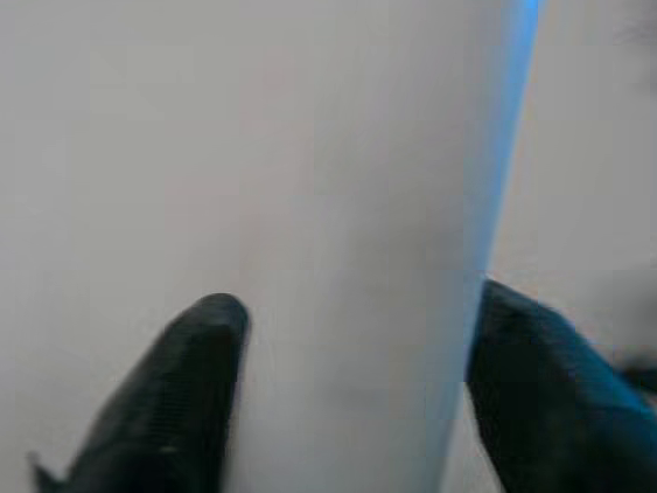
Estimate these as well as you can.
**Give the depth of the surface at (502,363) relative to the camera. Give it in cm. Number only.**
7.8

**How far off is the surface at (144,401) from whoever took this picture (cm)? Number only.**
6.5

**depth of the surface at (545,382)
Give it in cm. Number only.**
6.7

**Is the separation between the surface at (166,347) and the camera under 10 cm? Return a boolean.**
True

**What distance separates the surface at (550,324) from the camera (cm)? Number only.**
9.6

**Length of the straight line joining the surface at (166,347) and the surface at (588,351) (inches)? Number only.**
2.8

